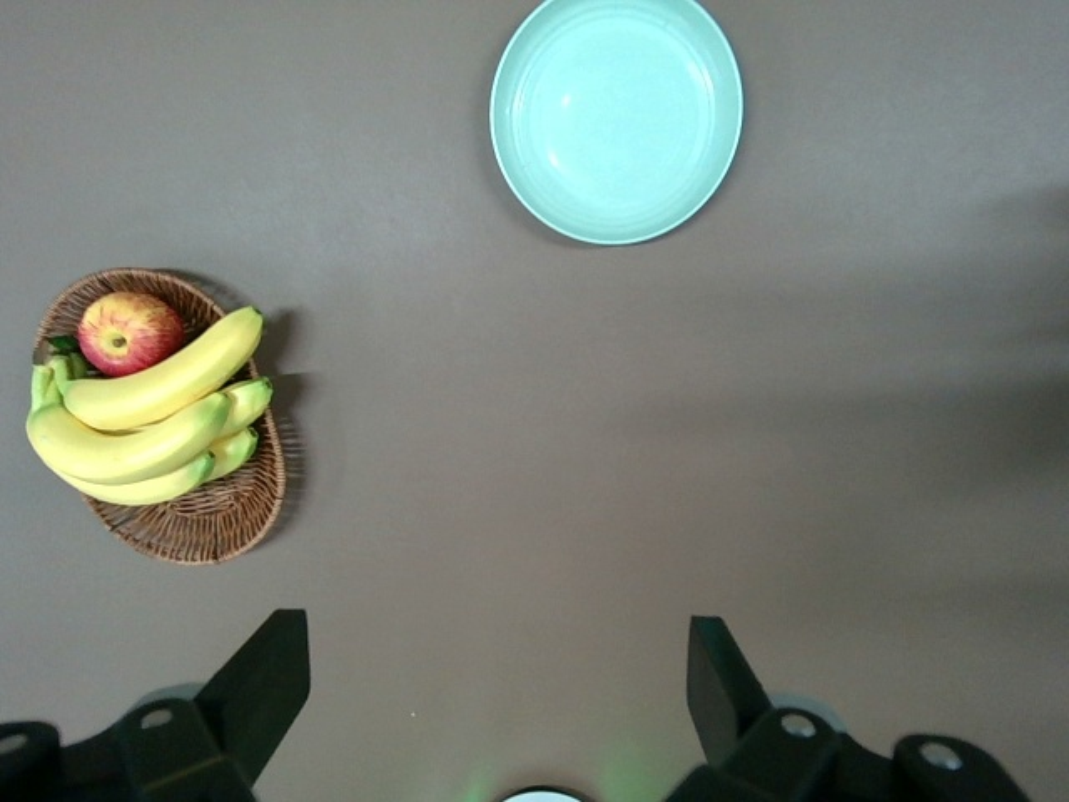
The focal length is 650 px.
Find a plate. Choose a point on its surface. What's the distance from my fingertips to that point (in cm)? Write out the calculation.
Where the fingertips would meet: pixel (499, 653), depth ≈ 16.4 cm
Plate: pixel (613, 96), depth ≈ 52.5 cm
Ahead = object depth − fingertip depth = 52.5 − 16.4 = 36.1 cm
Right of the fingertips ≈ 7.1 cm
Down from the fingertips ≈ -31.6 cm
Straight-line distance = √(ahead² + right² + down²) = √(36.1² + 7.1² + (-31.6)²) = 48.5 cm
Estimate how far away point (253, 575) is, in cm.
65.1
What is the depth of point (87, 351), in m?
0.527
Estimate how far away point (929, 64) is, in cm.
51.2
